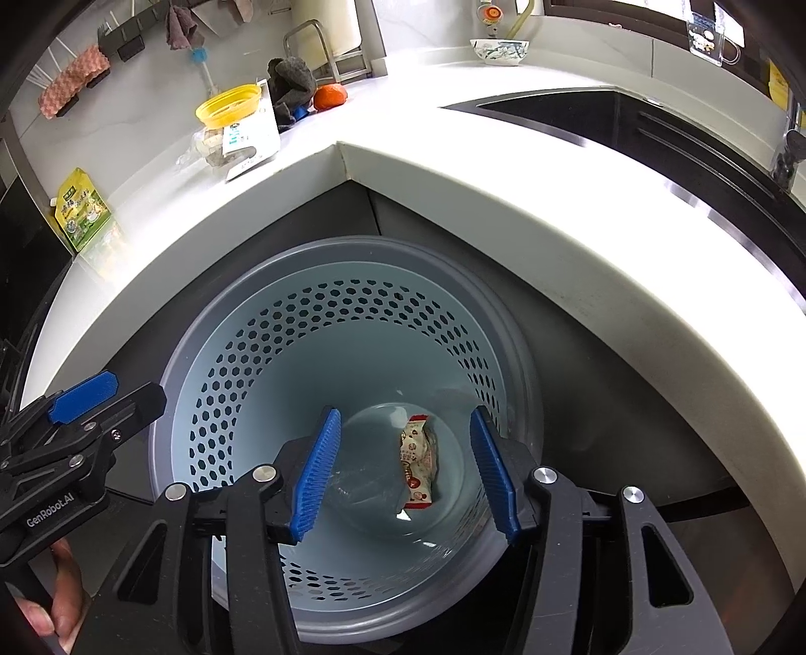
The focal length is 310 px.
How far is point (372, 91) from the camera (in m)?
0.318
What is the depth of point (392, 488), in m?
0.350
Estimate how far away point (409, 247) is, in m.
0.202
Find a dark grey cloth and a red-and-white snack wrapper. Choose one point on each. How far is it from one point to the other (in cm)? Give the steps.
Dark grey cloth: pixel (289, 96), depth: about 25.4 cm
Red-and-white snack wrapper: pixel (418, 446), depth: about 36.8 cm
Gap across the image: about 43.8 cm
Depth gap = 36.8 - 25.4 = 11.4 cm
Total distance = sqrt(gap across the image^2 + depth gap^2) = sqrt(43.8^2 + 11.4^2) = 45.3 cm
